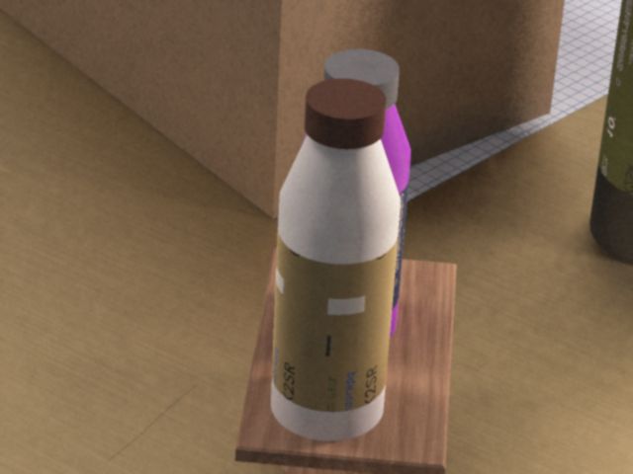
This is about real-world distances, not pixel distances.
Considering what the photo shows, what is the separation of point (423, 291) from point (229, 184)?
0.707 ft

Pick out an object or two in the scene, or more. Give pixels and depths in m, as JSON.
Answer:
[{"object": "bottle", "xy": [335, 268], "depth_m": 0.752}]

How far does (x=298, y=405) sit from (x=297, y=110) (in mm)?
264

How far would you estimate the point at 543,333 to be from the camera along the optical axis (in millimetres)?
977

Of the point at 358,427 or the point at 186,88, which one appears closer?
the point at 358,427

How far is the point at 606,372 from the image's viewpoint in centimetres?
95.3

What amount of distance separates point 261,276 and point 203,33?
0.138m

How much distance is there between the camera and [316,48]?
1.010 metres

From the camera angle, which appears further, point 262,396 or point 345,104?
point 262,396

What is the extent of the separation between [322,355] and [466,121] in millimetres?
363

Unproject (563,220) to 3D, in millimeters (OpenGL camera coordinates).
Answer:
(132, 9, -1062)

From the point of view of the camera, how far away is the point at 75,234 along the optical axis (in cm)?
103.0

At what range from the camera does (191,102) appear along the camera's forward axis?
1.080 metres

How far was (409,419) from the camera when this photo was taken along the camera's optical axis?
0.813 metres

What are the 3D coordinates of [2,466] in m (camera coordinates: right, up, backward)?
(-0.138, -0.101, -0.877)

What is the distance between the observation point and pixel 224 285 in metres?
0.998

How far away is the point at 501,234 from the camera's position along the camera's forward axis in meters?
1.048

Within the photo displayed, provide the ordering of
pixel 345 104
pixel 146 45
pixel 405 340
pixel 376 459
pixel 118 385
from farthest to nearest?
pixel 146 45 > pixel 118 385 > pixel 405 340 > pixel 376 459 > pixel 345 104
